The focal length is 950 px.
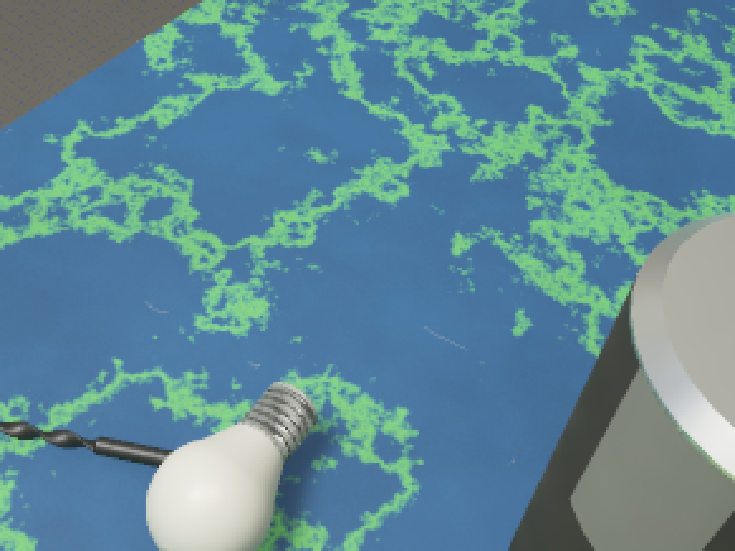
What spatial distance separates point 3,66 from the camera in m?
1.387

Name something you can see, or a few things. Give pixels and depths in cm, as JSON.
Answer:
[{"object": "bulb", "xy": [228, 484], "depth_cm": 23.5}]

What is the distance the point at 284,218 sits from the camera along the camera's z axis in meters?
0.333

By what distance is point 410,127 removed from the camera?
370 millimetres

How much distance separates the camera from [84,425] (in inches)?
10.81

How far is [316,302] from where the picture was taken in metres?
0.311

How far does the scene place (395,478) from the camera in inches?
10.83

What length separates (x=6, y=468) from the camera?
264mm
